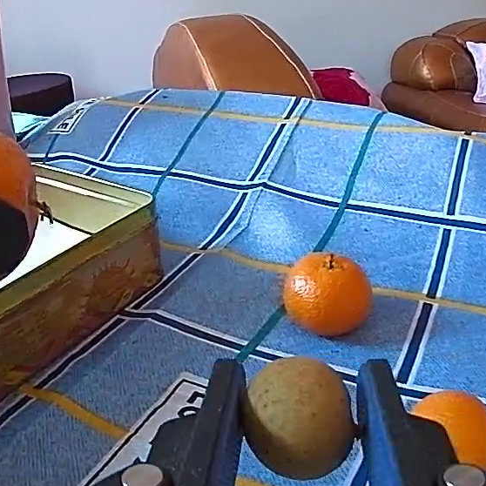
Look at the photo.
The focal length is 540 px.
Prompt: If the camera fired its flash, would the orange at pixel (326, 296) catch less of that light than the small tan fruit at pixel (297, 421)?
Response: yes

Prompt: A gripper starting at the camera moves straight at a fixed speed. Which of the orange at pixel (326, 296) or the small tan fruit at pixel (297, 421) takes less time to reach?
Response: the small tan fruit

